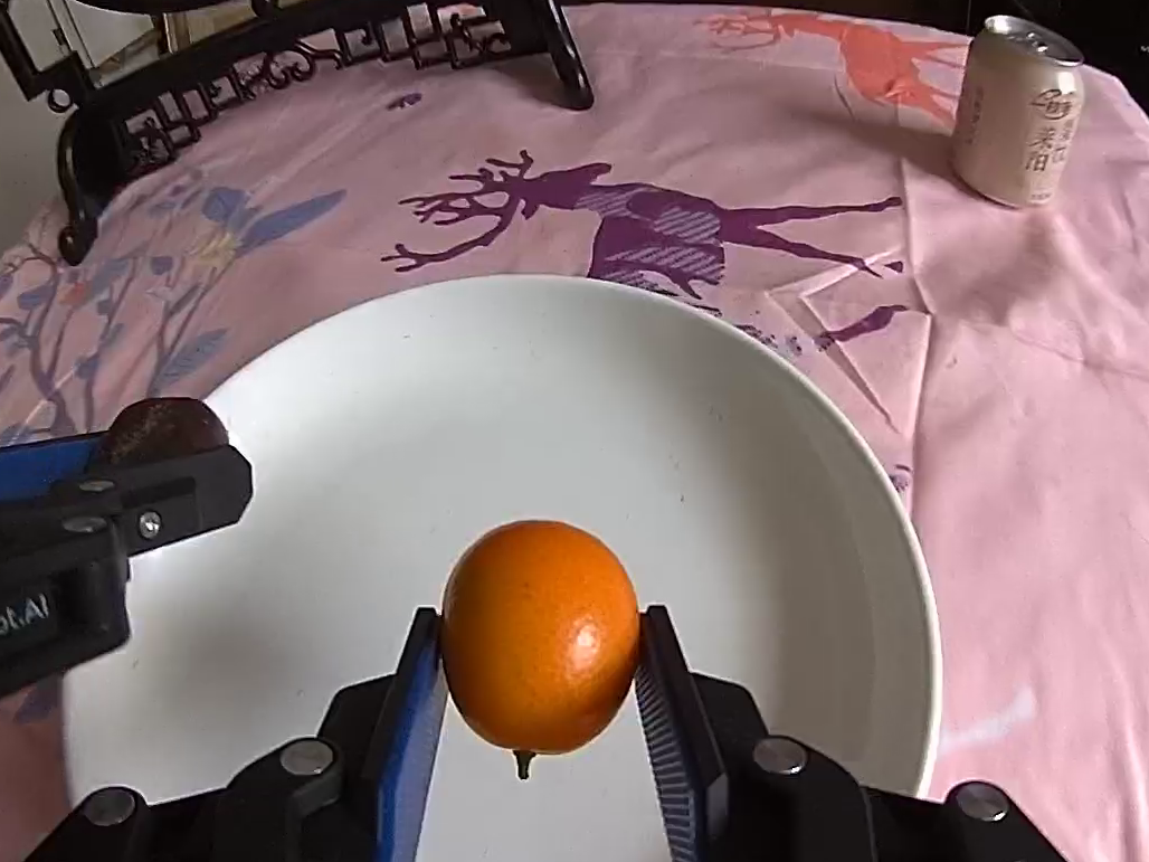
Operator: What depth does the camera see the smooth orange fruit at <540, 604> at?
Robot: Maybe 10.4 cm.
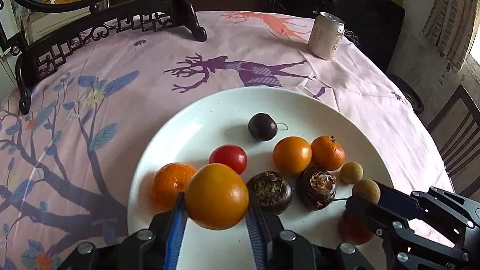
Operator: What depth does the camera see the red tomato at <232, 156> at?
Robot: Maybe 17.2 cm.
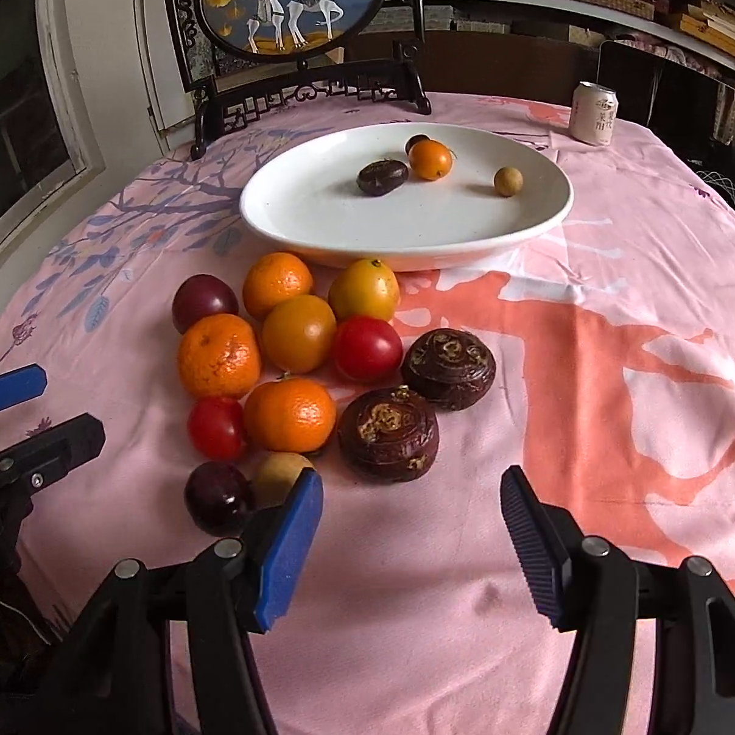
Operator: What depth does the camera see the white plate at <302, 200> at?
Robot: Maybe 28.1 cm.
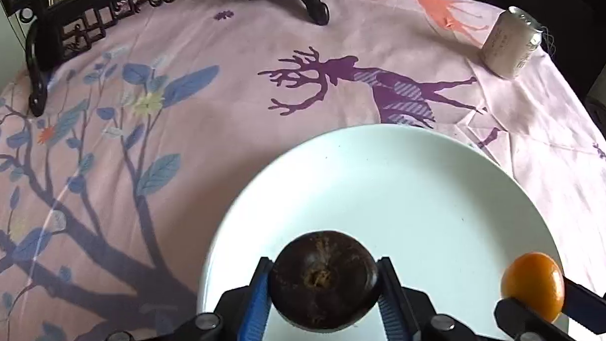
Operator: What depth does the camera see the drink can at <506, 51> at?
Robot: Maybe 31.2 cm.
